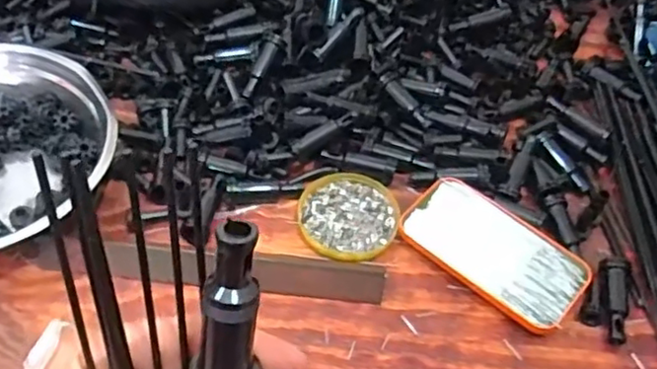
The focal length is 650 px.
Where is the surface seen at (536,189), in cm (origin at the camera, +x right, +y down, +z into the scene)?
(18.0, 0.5, 56.0)

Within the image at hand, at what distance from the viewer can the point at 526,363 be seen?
476 mm

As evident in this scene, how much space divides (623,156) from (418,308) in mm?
253

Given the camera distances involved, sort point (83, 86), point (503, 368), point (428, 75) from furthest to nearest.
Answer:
point (428, 75) > point (83, 86) > point (503, 368)

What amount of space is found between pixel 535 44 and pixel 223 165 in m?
0.371

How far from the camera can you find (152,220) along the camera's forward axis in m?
0.529

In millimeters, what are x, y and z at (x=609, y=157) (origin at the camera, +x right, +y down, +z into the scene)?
(259, -25, 596)

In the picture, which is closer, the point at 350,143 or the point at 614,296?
the point at 614,296

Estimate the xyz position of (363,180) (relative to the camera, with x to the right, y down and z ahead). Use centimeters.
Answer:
(3.1, -0.4, 56.8)

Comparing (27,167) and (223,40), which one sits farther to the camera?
(223,40)

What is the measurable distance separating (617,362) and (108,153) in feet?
1.383

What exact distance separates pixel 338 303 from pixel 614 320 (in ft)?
0.688

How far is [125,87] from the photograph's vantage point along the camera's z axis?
62.5 cm

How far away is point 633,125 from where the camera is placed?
61.4 centimetres

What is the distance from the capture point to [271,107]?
1.956ft

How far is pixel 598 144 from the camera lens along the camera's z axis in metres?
0.589

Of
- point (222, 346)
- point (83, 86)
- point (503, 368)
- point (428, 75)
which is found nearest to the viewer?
point (222, 346)

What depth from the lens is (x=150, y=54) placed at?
0.655 meters

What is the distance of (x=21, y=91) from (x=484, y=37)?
470mm

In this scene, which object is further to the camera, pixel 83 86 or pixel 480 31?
pixel 480 31

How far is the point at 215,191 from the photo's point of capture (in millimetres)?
545

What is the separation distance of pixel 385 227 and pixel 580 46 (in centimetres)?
34.4

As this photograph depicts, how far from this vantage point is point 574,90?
0.636 metres
